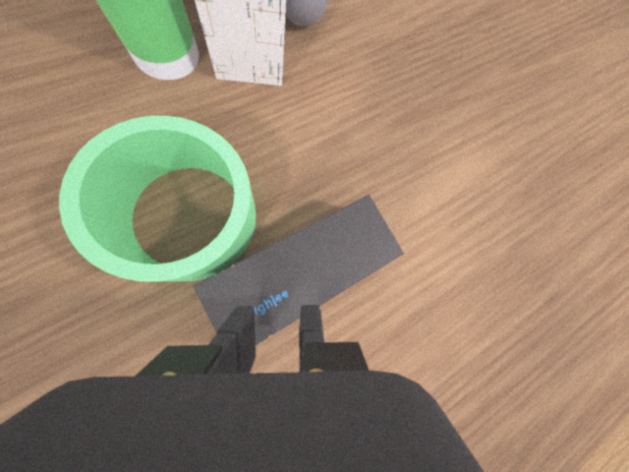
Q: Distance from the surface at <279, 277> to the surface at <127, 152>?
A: About 11.6cm
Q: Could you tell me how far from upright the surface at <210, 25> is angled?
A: About 0 degrees
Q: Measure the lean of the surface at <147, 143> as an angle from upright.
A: About 0 degrees
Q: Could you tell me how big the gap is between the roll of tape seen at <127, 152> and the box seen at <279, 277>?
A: About 0.5cm
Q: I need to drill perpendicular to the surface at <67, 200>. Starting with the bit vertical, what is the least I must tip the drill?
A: About 0 degrees
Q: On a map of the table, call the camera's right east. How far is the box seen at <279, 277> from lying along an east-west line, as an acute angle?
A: About 30 degrees
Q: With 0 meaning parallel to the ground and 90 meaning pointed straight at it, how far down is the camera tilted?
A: About 76 degrees
